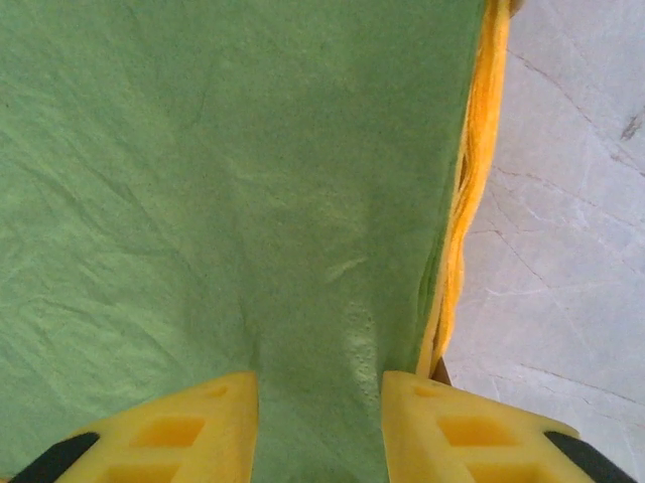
Input: Which is the more faraway one, the point at [192, 244] or the point at [615, 123]?
Output: the point at [615, 123]
Input: Depth estimate for the point at [52, 196], please.
Output: about 9.5cm
Input: checking depth order, the point at [612, 110] or the point at [329, 291] nearer the camera?
Output: the point at [329, 291]
Input: I'm wondering how far the point at [329, 291] is from the point at [288, 171].
Output: about 2.8cm
Input: Would you say the point at [288, 171] sits under 6cm away from the camera? Return a boolean.
Output: false
